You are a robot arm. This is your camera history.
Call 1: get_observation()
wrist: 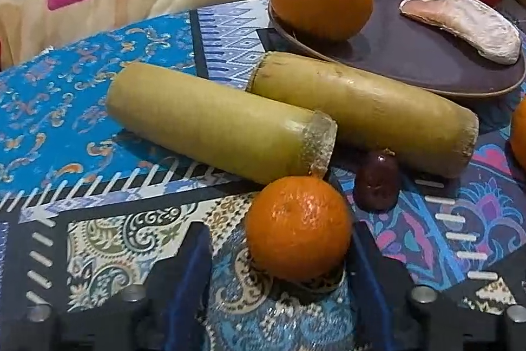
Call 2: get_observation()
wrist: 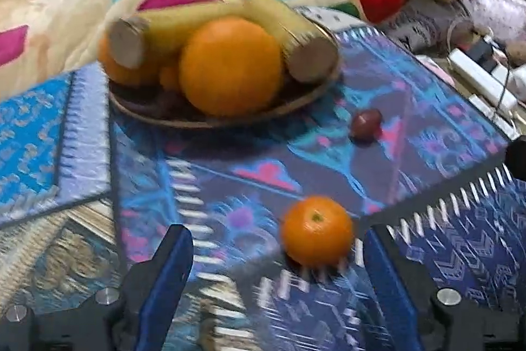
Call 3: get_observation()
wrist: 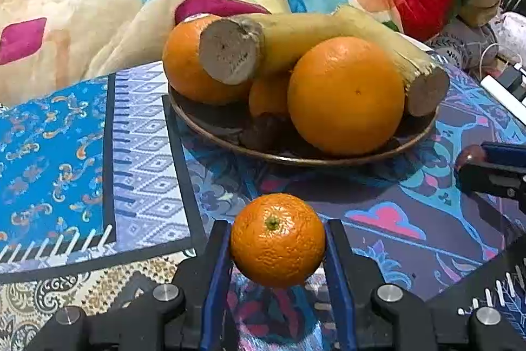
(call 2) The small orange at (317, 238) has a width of 3 cm.
